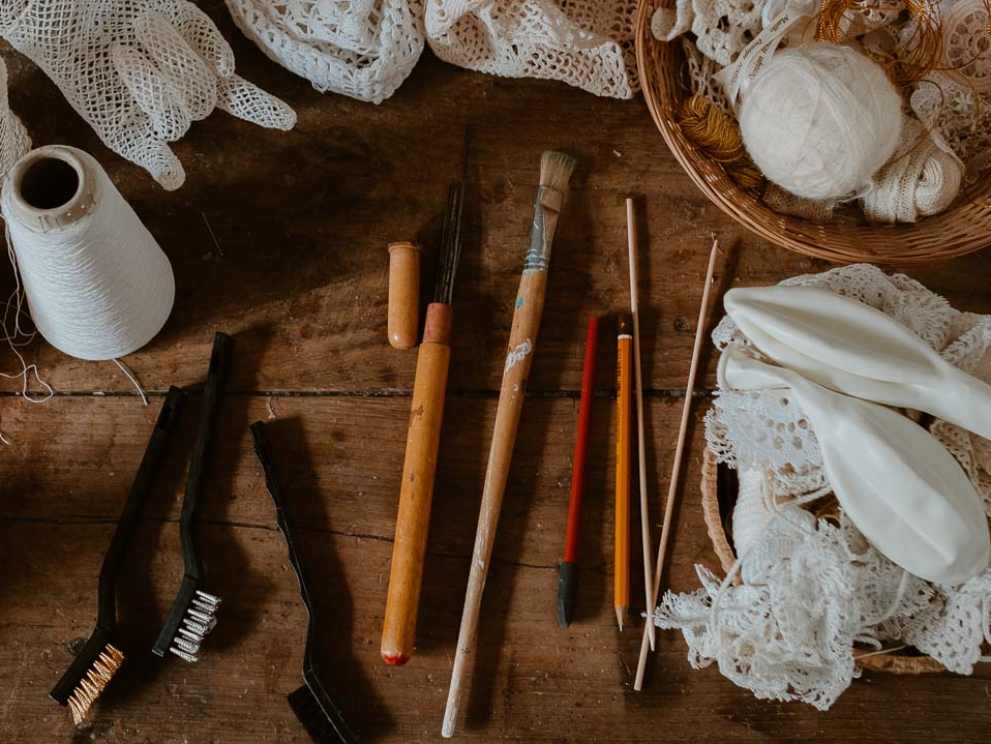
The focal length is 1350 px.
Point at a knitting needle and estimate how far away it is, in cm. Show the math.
Location: (640, 391)
Edge pixels: (631, 199), (654, 643)
Apparent size = sqrt((654 - 631)^2 + (643 - 199)^2) = 445 px
Real size: about 24.1 cm
Distance = focal length * real size / apparent size = 1350 * 24.1 / 445 = 73.1 cm
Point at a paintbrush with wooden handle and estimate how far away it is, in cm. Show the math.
Location: (510, 406)
Edge pixels: (445, 734), (560, 153)
Apparent size = sqrt((560 - 445)^2 + (734 - 153)^2) = 592 px
Real size: about 32.0 cm
Distance = focal length * real size / apparent size = 1350 * 32.0 / 592 = 73.0 cm
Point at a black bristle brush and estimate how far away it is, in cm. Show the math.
Location: (192, 590)
Edge pixels: (182, 656), (218, 331)
Apparent size = sqrt((218 - 182)^2 + (656 - 331)^2) = 327 px
Real size: about 17.0 cm
Distance = focal length * real size / apparent size = 1350 * 17.0 / 327 = 70.2 cm
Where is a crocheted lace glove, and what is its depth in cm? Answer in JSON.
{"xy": [119, 52], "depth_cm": 74.4}
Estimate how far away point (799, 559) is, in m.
0.641
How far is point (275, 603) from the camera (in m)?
0.718
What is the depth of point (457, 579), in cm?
72.2
